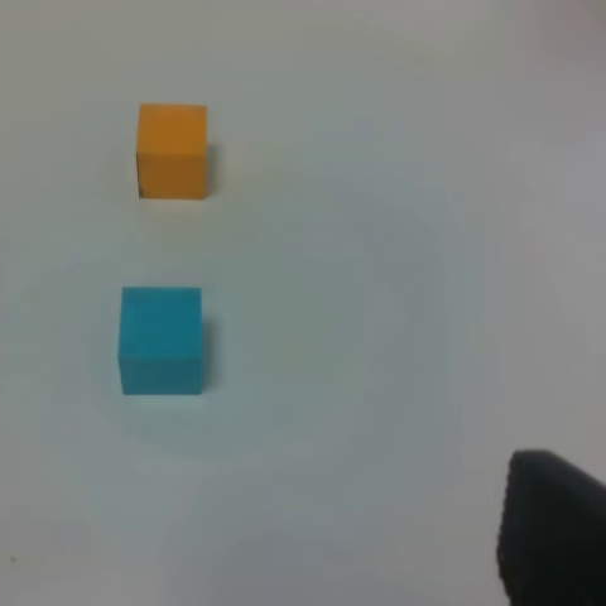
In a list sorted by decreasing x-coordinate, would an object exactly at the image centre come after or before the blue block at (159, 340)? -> Before.
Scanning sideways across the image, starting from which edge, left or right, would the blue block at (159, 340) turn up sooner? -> Left.
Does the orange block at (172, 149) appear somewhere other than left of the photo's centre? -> No.
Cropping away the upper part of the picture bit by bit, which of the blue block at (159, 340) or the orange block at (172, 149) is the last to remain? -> The blue block.
